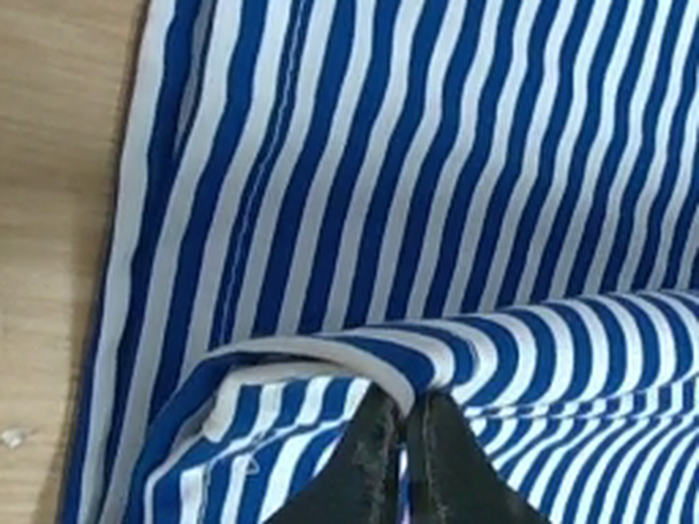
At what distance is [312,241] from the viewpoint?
0.662 feet

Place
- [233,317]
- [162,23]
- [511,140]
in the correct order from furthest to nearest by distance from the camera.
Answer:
1. [511,140]
2. [233,317]
3. [162,23]

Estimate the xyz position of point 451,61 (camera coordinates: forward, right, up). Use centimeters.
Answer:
(20.6, 2.0, 3.9)

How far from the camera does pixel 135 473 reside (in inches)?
7.44

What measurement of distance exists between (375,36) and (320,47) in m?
0.01

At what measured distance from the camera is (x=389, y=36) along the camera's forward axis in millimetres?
197

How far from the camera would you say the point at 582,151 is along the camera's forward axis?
0.755 ft

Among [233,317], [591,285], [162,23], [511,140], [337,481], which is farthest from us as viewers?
[591,285]

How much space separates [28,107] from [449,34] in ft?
0.26

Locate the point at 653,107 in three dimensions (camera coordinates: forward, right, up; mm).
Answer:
(239, 69, 35)

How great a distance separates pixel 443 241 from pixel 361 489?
11.9cm

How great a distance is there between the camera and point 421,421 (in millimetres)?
128

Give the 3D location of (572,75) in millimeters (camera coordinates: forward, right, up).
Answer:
(225, 47, 40)

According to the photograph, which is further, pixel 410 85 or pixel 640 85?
pixel 640 85

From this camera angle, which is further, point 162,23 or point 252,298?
point 252,298

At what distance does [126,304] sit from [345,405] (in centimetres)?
4.3

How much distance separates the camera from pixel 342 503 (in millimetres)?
100

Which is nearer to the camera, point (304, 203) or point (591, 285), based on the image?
point (304, 203)

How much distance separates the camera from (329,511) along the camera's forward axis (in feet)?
0.32

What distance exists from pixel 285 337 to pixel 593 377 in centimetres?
6.7

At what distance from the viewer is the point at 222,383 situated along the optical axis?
18.4cm

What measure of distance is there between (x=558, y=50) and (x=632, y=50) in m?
0.02

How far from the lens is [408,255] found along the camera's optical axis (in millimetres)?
214
